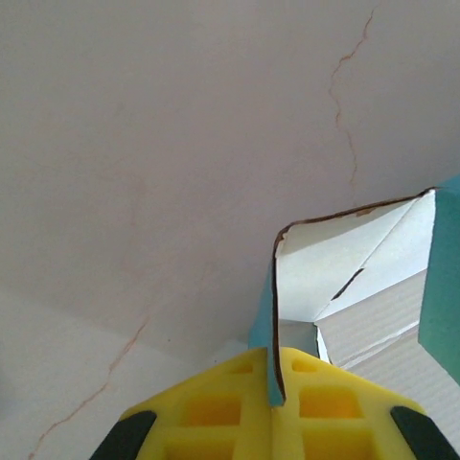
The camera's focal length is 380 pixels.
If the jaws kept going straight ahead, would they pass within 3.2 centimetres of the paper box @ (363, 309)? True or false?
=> false
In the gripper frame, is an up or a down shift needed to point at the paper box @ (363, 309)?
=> down
